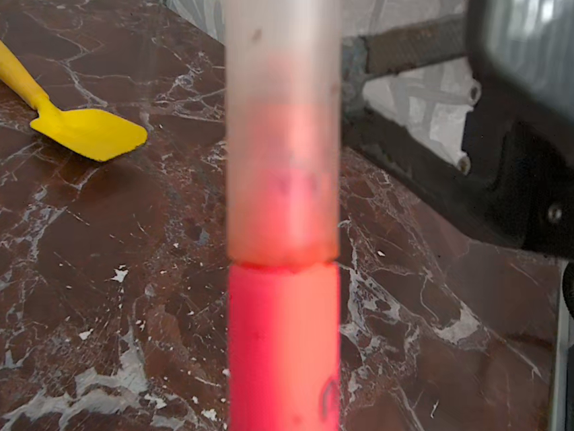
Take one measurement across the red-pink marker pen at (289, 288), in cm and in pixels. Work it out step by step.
Actual span ≈ 1.4 cm
Endpoints: (229, 290), (337, 288)
Span in the image = √((337 − 229)² + (290 − 288)²) = 108 px
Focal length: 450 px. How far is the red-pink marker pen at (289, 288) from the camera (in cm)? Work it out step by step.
Depth = focal length × actual span / span in the image = 450 × 1.4 / 108 = 5.8 cm
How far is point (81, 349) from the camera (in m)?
0.27
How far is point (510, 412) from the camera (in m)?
0.35
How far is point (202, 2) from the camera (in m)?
0.75
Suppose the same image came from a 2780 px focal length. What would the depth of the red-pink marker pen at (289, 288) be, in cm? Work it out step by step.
Depth = focal length × actual span / span in the image = 2780 × 1.4 / 108 = 36.0 cm
